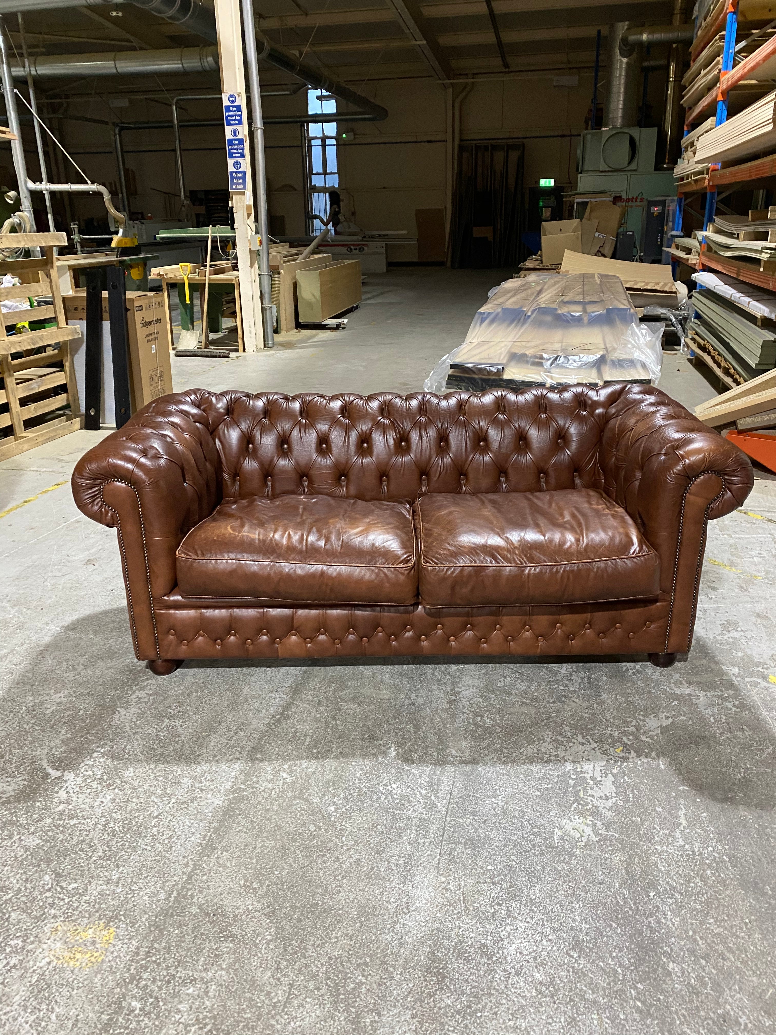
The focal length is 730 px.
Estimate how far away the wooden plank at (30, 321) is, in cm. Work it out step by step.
Edges: (4, 322), (56, 319)
Real size ~ 31.5 cm
Apparent size = sqrt((56 - 4)**2 + (322 - 319)**2) = 52 px
Distance from the camera = focal length * real size / apparent size = 730 * 31.5 / 52 = 442.2 cm
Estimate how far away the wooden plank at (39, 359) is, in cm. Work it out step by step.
Edges: (9, 365), (62, 358)
Real size ~ 35.5 cm
Apparent size = sqrt((62 - 9)**2 + (365 - 358)**2) = 53 px
Distance from the camera = focal length * real size / apparent size = 730 * 35.5 / 53 = 489.0 cm
